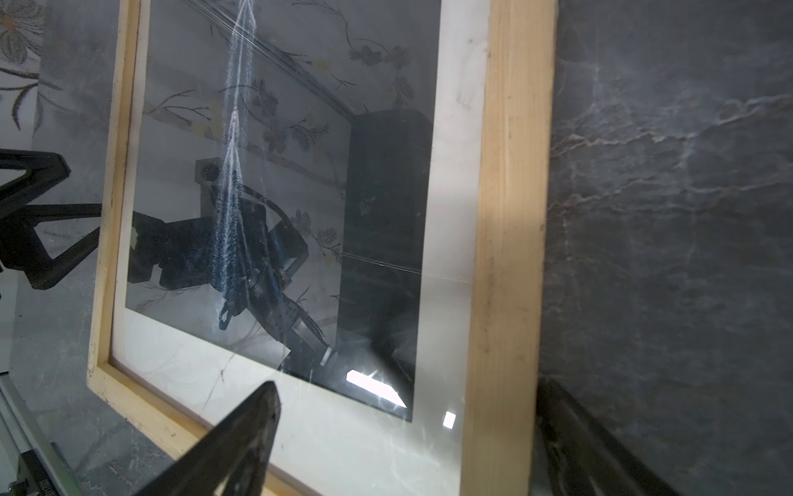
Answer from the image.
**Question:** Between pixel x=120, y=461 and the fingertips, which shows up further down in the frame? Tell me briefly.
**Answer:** Pixel x=120, y=461 is further down in the frame.

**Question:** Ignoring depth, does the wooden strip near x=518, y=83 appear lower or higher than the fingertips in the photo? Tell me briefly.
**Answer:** The wooden strip near x=518, y=83 is higher in the photo.

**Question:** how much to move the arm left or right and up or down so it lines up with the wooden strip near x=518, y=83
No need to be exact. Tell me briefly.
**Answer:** Correction is 4cm to the right and 9cm up.

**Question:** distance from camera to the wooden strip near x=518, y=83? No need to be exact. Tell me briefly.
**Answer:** I'd say 9cm.

